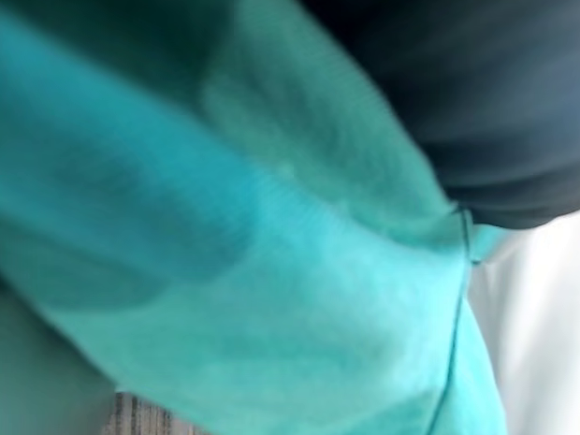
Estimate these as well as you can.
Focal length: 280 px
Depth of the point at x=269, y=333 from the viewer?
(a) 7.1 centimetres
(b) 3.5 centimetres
(a)
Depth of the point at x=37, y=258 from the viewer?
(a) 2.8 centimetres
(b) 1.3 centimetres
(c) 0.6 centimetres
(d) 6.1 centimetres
(d)
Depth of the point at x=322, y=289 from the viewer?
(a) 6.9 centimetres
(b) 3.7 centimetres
(a)
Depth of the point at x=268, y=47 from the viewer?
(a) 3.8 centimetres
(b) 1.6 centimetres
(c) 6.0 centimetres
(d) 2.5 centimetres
(c)
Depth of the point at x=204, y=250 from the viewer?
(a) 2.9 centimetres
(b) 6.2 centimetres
(b)
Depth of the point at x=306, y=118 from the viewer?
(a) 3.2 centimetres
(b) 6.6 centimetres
(b)
